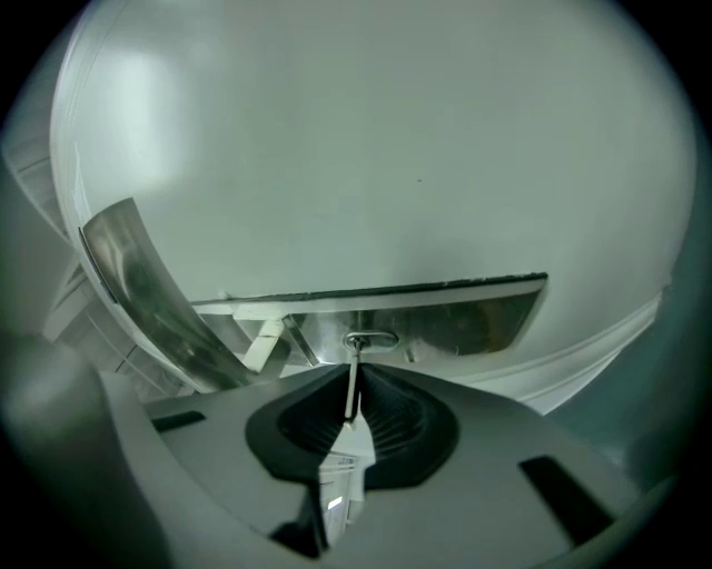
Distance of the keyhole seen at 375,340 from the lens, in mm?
125 millimeters
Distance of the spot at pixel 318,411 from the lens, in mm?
69 millimeters
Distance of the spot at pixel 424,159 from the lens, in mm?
65 millimeters
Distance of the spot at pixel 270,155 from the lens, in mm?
69 millimeters
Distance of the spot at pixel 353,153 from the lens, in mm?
67 millimeters
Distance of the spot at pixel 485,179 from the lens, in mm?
65 millimeters
